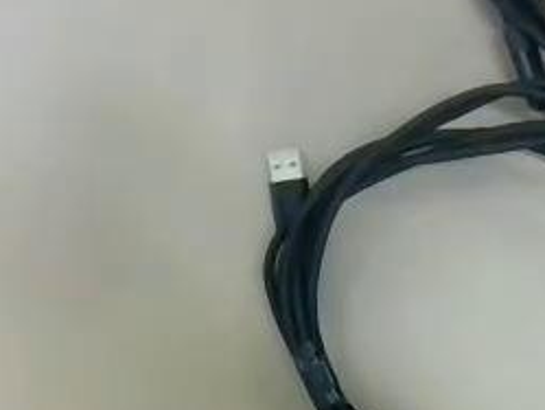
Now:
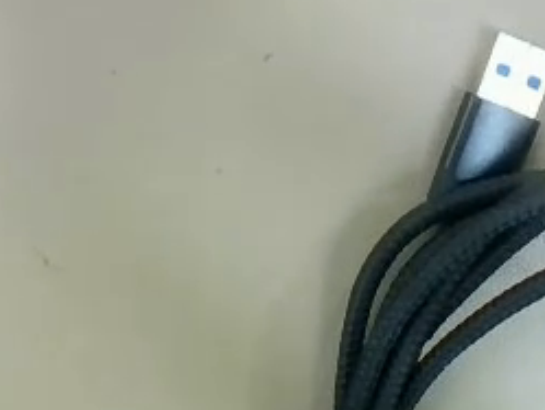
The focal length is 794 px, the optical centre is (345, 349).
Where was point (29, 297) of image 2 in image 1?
[120, 325]
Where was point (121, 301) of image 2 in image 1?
[164, 316]
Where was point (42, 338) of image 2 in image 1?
[129, 346]
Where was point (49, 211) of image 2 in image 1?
[124, 280]
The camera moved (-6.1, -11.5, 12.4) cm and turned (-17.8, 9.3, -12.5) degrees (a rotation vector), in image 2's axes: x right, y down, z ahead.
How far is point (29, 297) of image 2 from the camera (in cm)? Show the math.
Same point in image 1: (120, 325)
Lens distortion: too large to triangulate
Estimated depth: about 15.0 cm
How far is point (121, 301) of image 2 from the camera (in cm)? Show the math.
Same point in image 1: (164, 316)
Lens distortion: too large to triangulate
Estimated depth: about 15.1 cm
